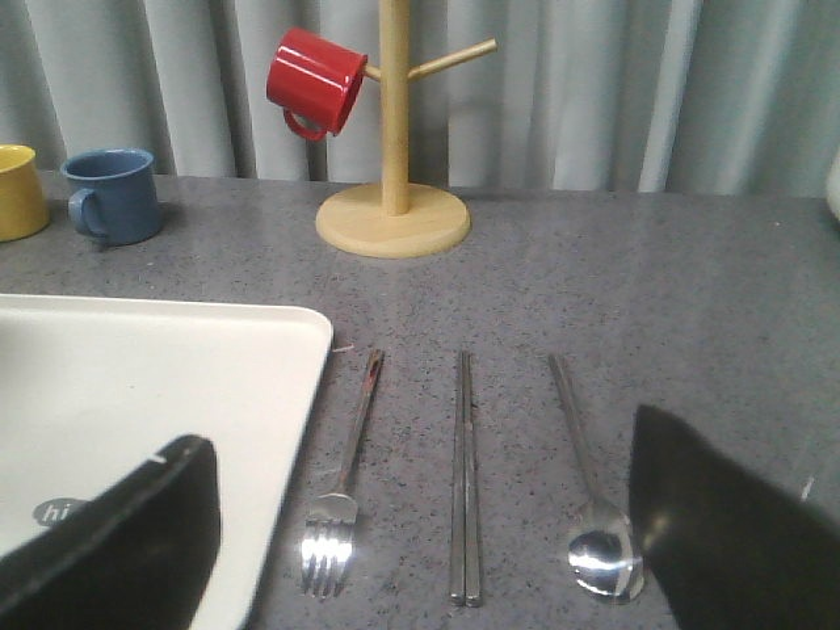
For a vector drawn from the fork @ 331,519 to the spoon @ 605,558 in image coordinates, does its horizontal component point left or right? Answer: right
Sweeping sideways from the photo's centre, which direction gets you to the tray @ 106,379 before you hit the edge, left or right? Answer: left
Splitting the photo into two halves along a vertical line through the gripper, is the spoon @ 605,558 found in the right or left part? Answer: right
